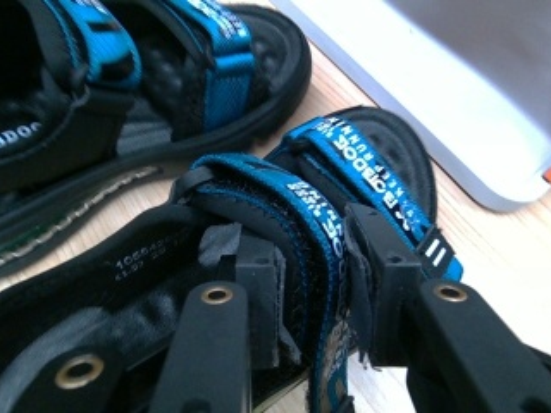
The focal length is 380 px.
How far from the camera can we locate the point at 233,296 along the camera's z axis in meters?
0.067

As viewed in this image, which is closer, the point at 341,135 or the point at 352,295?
the point at 352,295

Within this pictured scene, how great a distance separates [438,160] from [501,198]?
0.120 feet

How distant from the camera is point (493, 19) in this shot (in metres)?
0.250

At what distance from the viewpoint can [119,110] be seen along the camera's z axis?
124 millimetres

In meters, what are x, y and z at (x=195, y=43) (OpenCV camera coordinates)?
(-0.030, -0.062, 0.142)

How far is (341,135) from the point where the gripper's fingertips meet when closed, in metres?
0.030

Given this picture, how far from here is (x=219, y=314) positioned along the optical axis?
0.062 meters

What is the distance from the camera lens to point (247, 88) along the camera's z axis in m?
0.160

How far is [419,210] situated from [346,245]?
1.50 inches

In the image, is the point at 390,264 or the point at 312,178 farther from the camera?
the point at 312,178

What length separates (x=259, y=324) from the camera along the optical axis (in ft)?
0.241

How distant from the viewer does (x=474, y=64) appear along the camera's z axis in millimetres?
227

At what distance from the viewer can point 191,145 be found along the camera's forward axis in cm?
16.0

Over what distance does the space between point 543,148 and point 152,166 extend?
20.6 cm

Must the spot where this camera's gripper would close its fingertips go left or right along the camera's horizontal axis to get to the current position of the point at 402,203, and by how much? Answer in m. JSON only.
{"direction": "right", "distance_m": 0.028}

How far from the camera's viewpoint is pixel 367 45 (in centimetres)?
22.4

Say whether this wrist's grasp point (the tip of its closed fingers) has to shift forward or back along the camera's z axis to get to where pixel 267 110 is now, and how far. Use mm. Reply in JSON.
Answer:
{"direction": "forward", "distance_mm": 59}

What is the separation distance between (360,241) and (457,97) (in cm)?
16.9

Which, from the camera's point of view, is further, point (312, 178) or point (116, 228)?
point (116, 228)

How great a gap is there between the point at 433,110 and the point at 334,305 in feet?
0.523

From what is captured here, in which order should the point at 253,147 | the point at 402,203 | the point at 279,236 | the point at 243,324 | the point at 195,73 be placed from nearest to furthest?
1. the point at 243,324
2. the point at 279,236
3. the point at 402,203
4. the point at 195,73
5. the point at 253,147

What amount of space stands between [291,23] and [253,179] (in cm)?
12.4

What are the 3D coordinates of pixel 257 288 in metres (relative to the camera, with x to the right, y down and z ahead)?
(-0.004, 0.016, 0.074)

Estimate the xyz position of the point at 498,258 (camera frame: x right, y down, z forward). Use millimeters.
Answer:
(111, 26, 185)

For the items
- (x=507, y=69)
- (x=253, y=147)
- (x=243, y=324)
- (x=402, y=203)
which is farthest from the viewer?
(x=507, y=69)

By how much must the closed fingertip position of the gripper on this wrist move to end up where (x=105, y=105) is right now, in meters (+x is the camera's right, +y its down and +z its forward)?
(-0.063, -0.038, 0.006)
